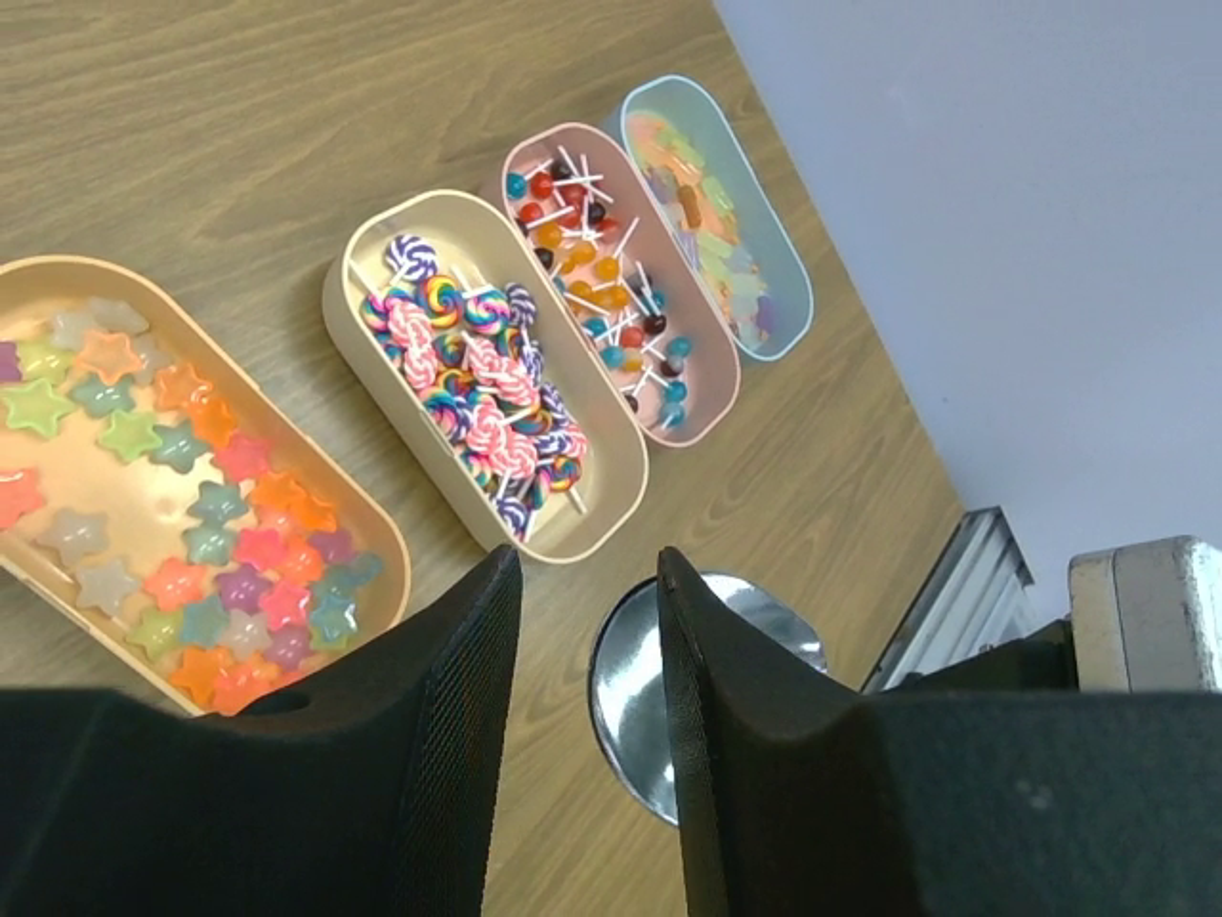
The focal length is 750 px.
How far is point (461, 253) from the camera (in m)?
0.40
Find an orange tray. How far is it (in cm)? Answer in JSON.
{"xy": [239, 564], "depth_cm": 31.4}
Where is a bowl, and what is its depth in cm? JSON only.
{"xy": [673, 128], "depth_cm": 50.1}
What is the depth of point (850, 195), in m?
0.63
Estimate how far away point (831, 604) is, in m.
0.56
